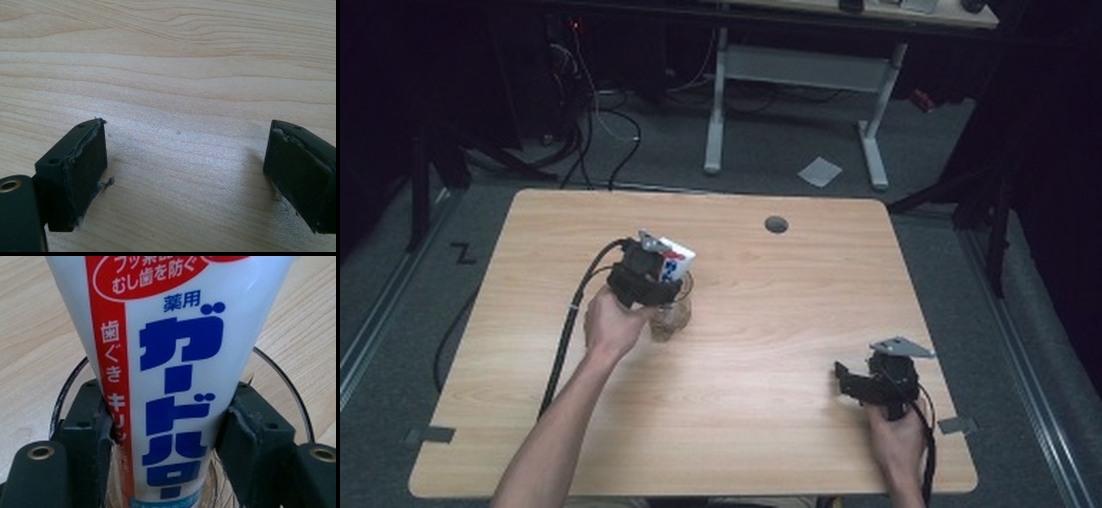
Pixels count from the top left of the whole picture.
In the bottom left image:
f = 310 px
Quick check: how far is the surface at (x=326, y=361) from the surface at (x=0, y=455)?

About 22.7 cm.

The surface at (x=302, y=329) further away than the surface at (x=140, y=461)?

Yes.

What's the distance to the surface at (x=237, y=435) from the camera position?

About 8.4 cm.

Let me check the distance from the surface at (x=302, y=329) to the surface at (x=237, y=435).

About 18.6 cm.

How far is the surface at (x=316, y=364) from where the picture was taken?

About 23.0 cm.

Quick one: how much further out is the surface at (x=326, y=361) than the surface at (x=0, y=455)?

About 5.4 cm.

